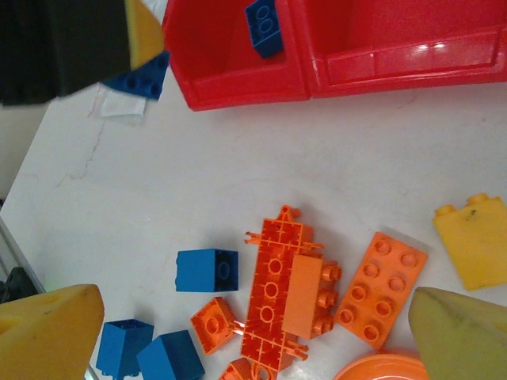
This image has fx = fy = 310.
**camera to the yellow brick @ 472,231 distance pls**
approx. 151 millimeters

**The orange brick @ 390,268 length?**
approx. 62 millimeters

